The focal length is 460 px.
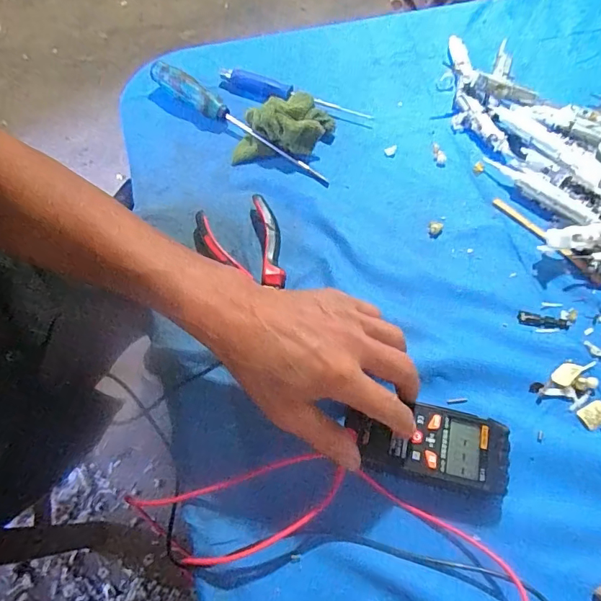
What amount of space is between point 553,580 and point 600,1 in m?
0.73

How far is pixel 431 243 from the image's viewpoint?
458 mm

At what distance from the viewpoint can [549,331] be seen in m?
0.42

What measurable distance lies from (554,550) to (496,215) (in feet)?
1.01

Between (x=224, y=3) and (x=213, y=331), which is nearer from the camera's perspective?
(x=213, y=331)

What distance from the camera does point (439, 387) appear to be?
0.39 m

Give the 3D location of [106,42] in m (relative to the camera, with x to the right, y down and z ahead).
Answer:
(-0.675, -0.895, 1.581)

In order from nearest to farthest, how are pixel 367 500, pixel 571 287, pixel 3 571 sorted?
pixel 367 500 → pixel 571 287 → pixel 3 571

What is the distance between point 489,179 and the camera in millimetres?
493

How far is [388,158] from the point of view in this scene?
51.0 centimetres

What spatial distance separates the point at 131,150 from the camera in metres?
0.51

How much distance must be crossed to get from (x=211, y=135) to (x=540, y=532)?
0.49 m

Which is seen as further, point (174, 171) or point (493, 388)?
point (174, 171)

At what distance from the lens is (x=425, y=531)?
0.34 m

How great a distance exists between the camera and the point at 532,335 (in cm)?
41.4

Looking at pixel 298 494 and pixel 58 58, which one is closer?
pixel 298 494

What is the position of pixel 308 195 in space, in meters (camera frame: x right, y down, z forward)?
(0.009, -0.110, 0.479)

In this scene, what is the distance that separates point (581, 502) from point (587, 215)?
27.3 cm

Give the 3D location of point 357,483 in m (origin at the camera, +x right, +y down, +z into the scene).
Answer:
(0.043, 0.139, 0.346)

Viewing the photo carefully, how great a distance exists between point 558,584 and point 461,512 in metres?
0.08

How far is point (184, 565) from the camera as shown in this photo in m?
0.33

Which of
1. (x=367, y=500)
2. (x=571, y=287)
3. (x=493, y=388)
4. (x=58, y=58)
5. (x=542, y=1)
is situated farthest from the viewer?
(x=58, y=58)

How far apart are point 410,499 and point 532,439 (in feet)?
0.37
